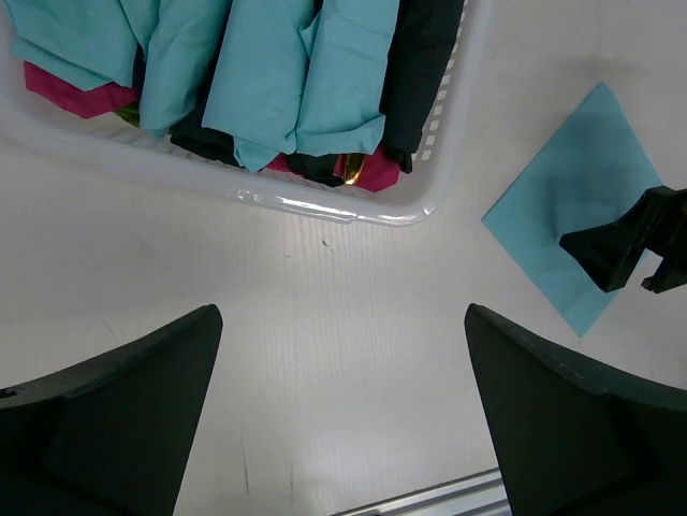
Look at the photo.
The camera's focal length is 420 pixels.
Tell me which of the napkin at (568, 192) and pixel (46, 468) is more distant from the lens.
napkin at (568, 192)

How far does pixel (233, 434) lie from the point of view of this shot (centimetres)? Just the number.
37.6

Give me the range from the camera to pixel (54, 468). Answer in centimetres. Just the number.
6.8

Camera-to-pixel (589, 251) range (centimetres)? Just the number.
41.0

Determine the distance from pixel (54, 468) to the napkin at (568, 192). Answer in centimetres. Just the number.
48.2

Pixel (103, 412) is how far from the camera (centimetres)? Just the number.
8.0

